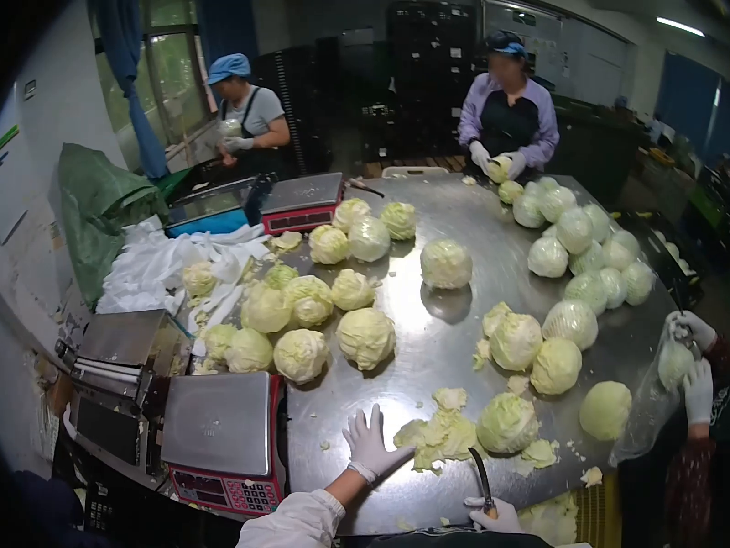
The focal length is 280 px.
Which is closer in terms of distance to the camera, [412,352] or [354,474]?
[354,474]

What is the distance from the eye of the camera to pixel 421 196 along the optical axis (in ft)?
3.750

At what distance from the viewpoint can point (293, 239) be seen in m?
1.032

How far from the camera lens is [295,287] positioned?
2.221 ft

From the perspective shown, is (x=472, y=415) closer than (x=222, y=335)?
Yes

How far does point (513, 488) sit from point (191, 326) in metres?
1.070

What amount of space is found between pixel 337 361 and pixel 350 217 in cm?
49.0

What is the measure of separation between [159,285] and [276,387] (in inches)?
28.64

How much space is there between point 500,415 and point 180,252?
3.734 feet

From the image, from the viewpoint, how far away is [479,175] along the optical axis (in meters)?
1.291

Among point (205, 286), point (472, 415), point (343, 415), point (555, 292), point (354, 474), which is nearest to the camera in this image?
point (354, 474)

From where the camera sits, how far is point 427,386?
1.957 ft

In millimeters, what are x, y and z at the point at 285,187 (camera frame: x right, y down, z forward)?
(-353, -374, 1151)

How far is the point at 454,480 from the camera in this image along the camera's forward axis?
448mm

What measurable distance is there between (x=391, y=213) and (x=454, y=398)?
579 millimetres

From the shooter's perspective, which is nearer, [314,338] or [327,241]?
[314,338]

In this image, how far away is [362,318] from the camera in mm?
616

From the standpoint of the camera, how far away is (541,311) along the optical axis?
0.724 meters

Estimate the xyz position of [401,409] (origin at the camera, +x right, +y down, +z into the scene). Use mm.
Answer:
(75, 302, 570)

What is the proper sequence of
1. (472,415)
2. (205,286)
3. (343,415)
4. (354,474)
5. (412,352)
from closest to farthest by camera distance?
(354,474) < (472,415) < (343,415) < (412,352) < (205,286)

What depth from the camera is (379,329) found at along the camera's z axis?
0.590 meters

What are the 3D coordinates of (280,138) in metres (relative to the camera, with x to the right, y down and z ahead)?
(-0.500, -0.763, 1.423)

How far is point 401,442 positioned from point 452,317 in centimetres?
35.5
